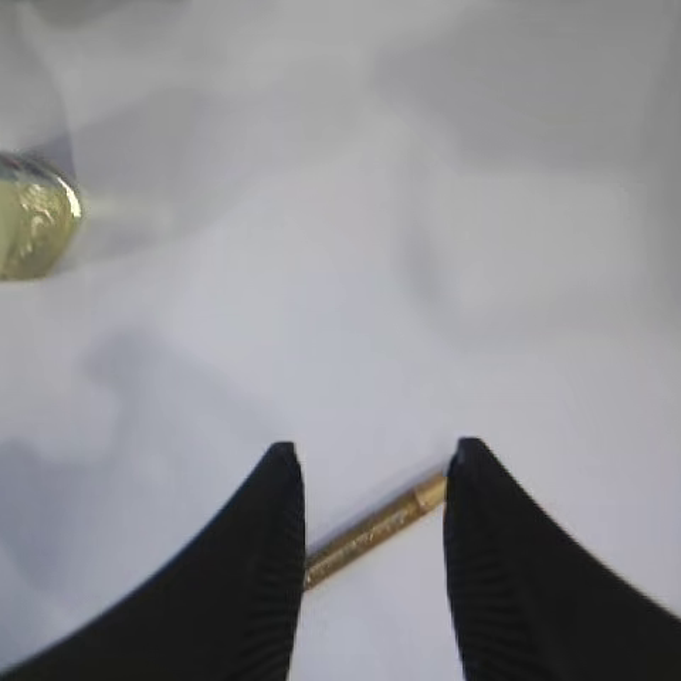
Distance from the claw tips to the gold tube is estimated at 20.7 centimeters.
